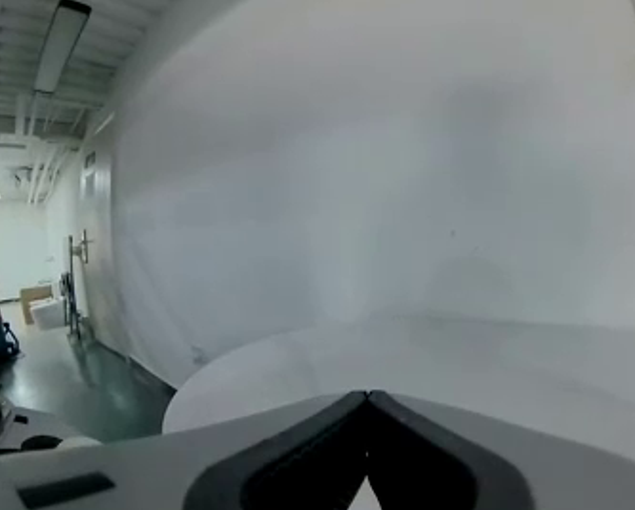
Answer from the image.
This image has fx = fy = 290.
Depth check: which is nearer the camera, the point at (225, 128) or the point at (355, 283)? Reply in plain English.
The nearer one is the point at (355, 283).

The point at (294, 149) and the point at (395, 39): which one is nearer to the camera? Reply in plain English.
Closer: the point at (395, 39)

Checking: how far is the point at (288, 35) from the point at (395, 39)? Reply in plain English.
Around 16.7 inches, point to point.

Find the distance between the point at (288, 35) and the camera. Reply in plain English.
About 34.6 inches from the camera.

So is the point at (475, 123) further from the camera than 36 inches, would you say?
No.

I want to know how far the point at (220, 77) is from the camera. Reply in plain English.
Approximately 44.1 inches.

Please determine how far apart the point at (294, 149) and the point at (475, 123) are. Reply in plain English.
The distance is about 21.3 inches.

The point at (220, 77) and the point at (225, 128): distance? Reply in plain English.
About 10.1 inches.

